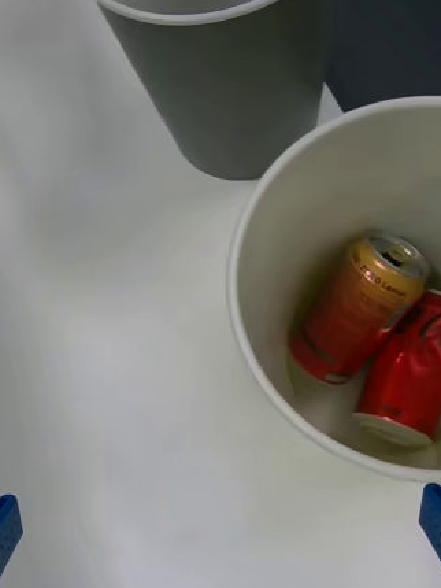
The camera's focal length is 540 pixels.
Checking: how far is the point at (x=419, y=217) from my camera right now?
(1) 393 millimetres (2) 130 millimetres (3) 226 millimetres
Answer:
(1)
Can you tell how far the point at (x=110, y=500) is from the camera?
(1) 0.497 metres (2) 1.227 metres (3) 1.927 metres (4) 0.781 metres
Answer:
(1)
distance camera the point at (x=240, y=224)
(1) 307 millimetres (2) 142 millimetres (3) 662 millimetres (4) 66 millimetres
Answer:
(1)
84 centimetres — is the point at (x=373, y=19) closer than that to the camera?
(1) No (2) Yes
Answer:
(2)
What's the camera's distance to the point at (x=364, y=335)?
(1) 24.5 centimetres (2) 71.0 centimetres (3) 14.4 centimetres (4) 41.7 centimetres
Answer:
(4)
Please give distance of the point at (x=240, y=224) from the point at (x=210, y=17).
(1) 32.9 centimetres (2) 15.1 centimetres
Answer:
(2)
